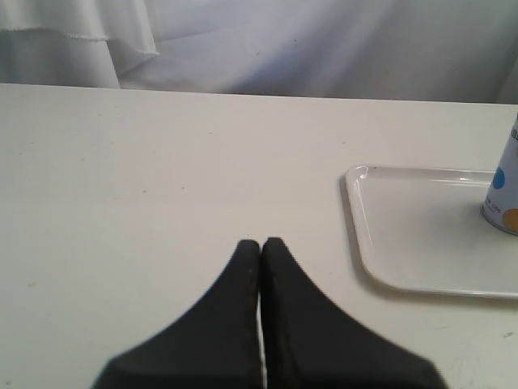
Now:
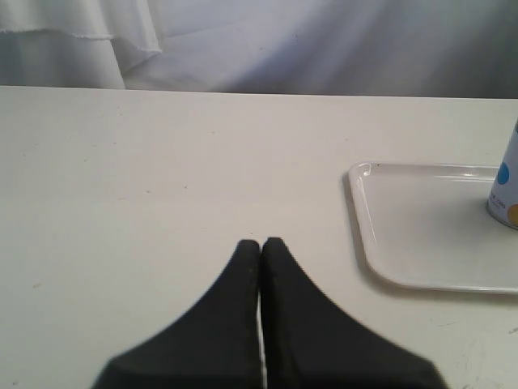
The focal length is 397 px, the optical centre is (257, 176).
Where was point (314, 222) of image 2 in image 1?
[310, 224]
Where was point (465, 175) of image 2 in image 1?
[461, 179]
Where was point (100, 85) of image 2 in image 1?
[96, 85]
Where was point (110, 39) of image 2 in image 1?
[106, 40]
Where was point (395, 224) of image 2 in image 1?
[391, 228]
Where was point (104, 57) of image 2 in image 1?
[101, 58]
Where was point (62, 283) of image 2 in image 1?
[55, 283]
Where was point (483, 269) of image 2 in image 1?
[479, 273]
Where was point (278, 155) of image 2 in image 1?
[275, 157]
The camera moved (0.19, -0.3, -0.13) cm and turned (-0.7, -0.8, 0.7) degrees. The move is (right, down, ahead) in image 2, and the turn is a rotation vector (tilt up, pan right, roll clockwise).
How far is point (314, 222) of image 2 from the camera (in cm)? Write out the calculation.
In image 1: (310, 224)
Lens distortion: small
With the camera's turn undone = (310, 224) rotated by (0.7, 0.8, -0.7) degrees = (316, 218)
Shift in y = 218 - 222 = -4 px, too small to triangulate
Estimated depth: about 40.4 cm
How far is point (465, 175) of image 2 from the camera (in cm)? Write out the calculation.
In image 1: (461, 179)
Lens distortion: small
With the camera's turn undone = (461, 179) rotated by (0.7, 0.8, -0.7) degrees = (468, 172)
Shift in x = 468 - 465 = 3 px, too small to triangulate
Estimated depth: about 46.8 cm
